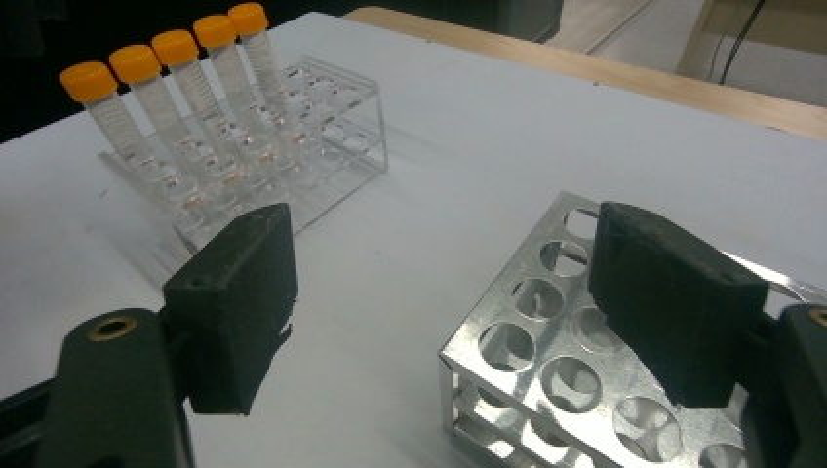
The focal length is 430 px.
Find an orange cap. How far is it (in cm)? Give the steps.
Location: (86, 80)
Edges: (67, 91), (107, 71)
Span in the image = √((107 - 67)² + (91 - 71)²) = 45 px
Physical span ≈ 2.0 cm
Depth = focal length × physical span / span in the image = 430 × 2.0 / 45 = 19.1 cm
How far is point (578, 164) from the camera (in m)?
0.325
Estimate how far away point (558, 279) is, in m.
0.161
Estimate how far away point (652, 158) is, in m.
0.325
